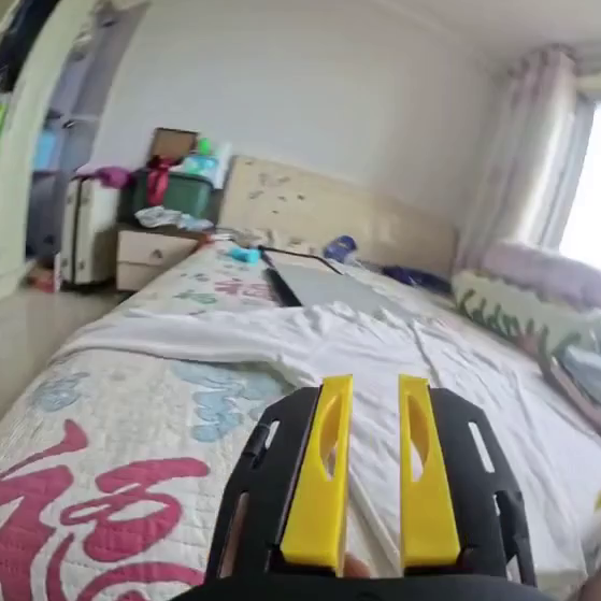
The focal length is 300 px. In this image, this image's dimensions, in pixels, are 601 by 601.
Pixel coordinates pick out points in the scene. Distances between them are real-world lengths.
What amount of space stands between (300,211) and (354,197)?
67.4cm

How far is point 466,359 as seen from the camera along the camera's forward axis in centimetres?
99.7

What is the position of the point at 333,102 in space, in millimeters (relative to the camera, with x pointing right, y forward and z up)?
(258, 3260, 2355)

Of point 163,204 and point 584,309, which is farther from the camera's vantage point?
point 163,204

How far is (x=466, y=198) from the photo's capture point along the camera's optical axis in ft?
12.342

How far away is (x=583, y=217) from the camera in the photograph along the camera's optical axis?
2.377 metres

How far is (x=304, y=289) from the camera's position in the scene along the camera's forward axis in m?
1.592

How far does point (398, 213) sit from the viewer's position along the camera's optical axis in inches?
146.71

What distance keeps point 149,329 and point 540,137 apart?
13.145 ft

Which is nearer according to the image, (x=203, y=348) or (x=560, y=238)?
(x=203, y=348)

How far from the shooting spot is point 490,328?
202.0 cm

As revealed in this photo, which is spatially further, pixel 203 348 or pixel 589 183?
pixel 589 183

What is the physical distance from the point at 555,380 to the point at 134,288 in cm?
324.6

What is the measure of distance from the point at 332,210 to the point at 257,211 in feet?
2.854

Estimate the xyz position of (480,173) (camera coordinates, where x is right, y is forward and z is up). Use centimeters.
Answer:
(228.6, 352.2, 186.0)

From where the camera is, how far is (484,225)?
3268 mm

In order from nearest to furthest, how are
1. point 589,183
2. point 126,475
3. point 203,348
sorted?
1. point 126,475
2. point 203,348
3. point 589,183

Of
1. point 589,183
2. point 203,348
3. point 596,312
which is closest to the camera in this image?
point 203,348

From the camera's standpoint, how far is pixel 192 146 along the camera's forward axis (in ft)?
10.310

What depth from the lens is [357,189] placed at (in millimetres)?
3592

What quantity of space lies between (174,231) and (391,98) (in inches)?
113.39

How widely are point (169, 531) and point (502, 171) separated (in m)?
4.232

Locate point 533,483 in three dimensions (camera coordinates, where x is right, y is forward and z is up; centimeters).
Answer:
(42.7, 37.4, -32.8)
